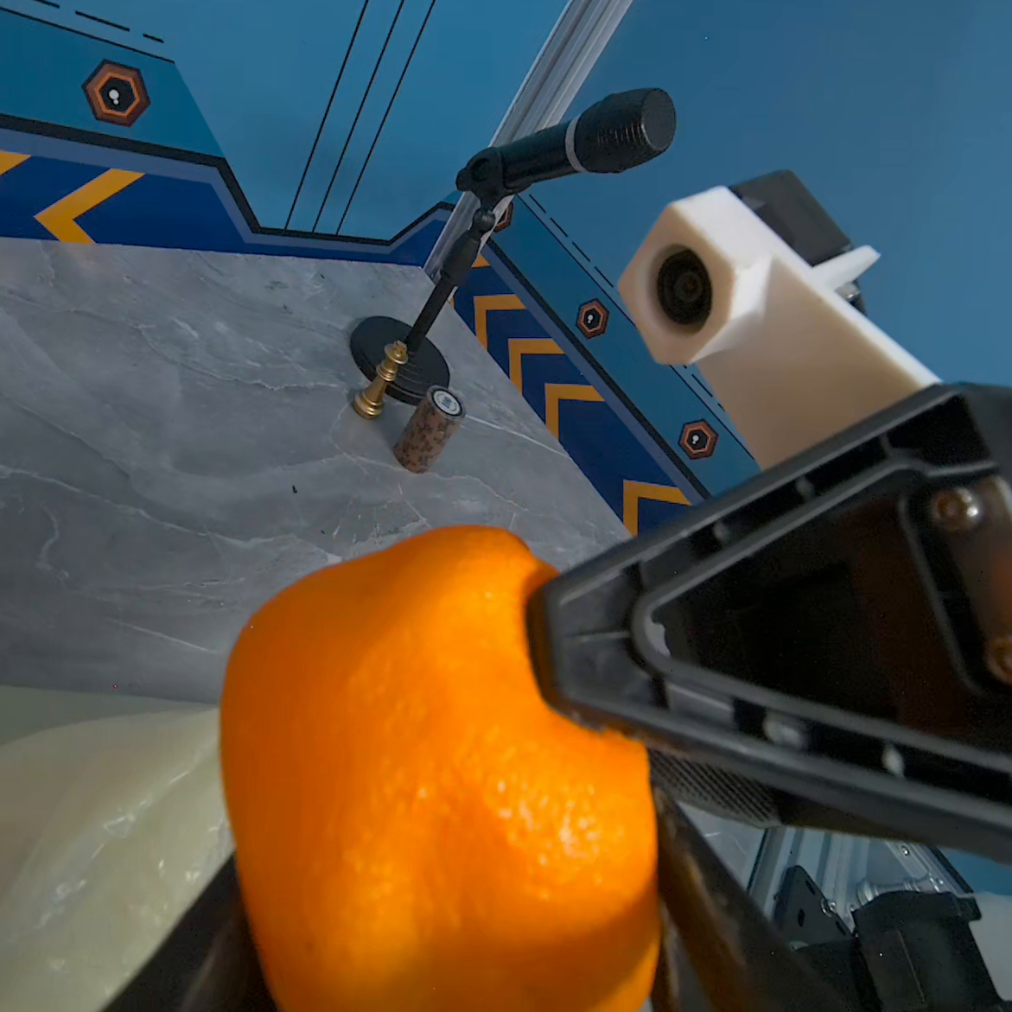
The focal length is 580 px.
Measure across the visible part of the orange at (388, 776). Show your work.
Real size ≈ 5.3 cm
Edge pixels: (225, 783), (646, 765)
Apparent size = √((646 - 225)² + (783 - 765)²) = 421 px
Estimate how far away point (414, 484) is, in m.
0.54
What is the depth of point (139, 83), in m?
0.45
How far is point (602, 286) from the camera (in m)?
0.74
